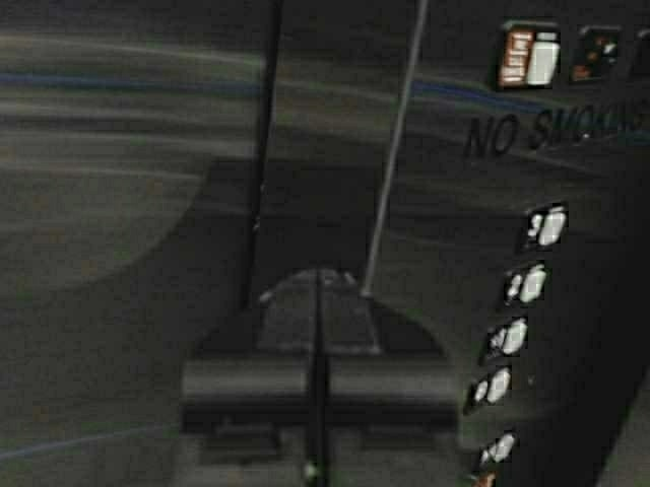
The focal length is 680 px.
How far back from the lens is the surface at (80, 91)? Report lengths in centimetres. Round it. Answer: 25 centimetres.
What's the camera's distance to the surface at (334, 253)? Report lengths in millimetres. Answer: 277 millimetres.
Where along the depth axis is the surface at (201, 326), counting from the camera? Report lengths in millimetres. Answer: 343 millimetres.
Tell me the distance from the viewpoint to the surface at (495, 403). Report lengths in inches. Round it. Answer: 17 inches.
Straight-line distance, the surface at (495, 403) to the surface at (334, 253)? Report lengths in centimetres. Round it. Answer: 21 centimetres.
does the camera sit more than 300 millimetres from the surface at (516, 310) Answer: Yes.
